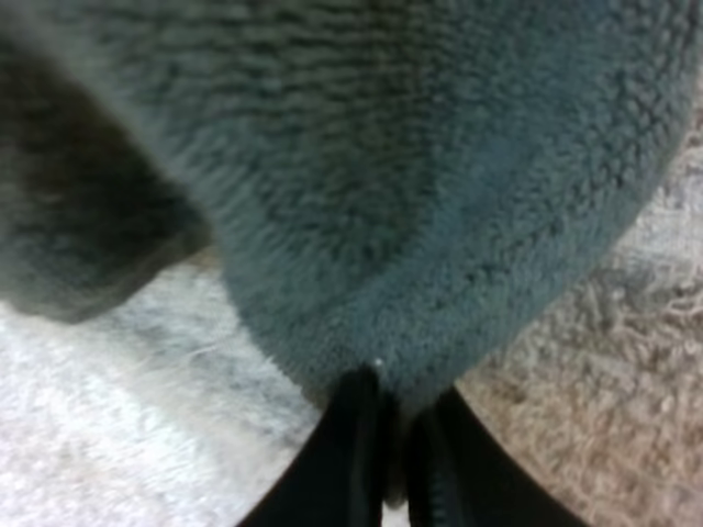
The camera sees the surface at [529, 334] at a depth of 13 centimeters.
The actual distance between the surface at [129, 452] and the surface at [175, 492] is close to 2 centimeters.
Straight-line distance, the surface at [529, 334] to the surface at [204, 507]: 11 centimeters.
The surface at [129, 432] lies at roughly 20 centimeters from the camera.
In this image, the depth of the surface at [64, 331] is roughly 20 centimeters.
